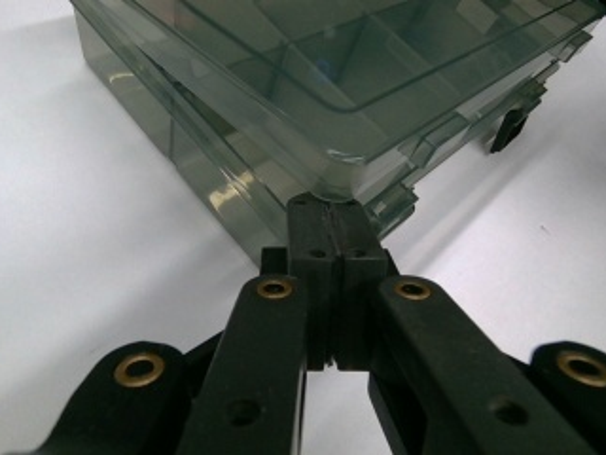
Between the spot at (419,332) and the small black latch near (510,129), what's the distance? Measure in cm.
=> 17.9 cm.
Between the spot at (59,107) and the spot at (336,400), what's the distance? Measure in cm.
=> 14.6 cm.
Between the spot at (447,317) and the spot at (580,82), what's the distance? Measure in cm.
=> 31.3 cm.
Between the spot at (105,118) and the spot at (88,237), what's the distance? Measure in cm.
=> 5.2 cm.
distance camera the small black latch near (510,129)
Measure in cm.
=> 20.6 cm.
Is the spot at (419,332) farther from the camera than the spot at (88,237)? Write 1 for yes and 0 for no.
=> 0
